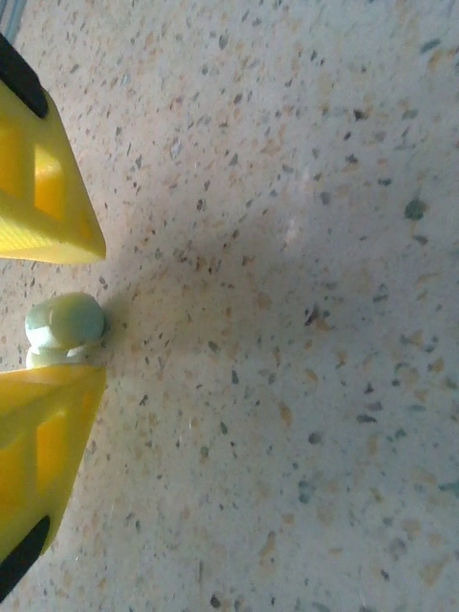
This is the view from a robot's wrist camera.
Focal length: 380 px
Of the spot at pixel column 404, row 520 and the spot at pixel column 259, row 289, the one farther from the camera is the spot at pixel column 259, row 289.
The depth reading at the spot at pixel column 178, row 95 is 10.1 cm.
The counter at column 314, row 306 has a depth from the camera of 6.7 cm.
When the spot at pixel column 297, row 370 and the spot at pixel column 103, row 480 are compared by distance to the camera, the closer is the spot at pixel column 297, row 370.
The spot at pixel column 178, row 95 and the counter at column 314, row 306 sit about 7.3 cm from each other.
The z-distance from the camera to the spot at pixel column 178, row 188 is 9.3 cm.
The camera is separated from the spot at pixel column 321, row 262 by 6.8 cm.
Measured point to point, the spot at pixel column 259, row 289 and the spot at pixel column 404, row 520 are 4.4 cm apart.
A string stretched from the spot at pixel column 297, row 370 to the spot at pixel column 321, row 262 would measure 2.0 cm.
